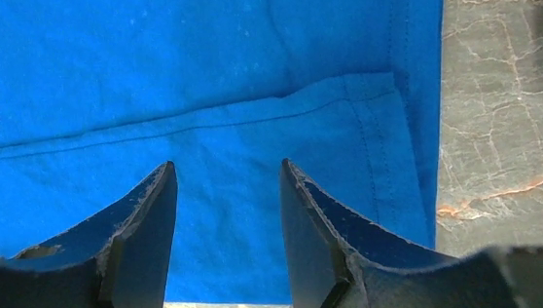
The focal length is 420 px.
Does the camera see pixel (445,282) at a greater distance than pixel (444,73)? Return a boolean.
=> false
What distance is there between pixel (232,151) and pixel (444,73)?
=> Just about 9.6 cm.
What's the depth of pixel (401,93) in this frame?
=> It's 17.6 cm away.
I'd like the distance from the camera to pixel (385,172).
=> Close to 18.4 cm.
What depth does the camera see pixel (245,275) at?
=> Looks like 20.5 cm.
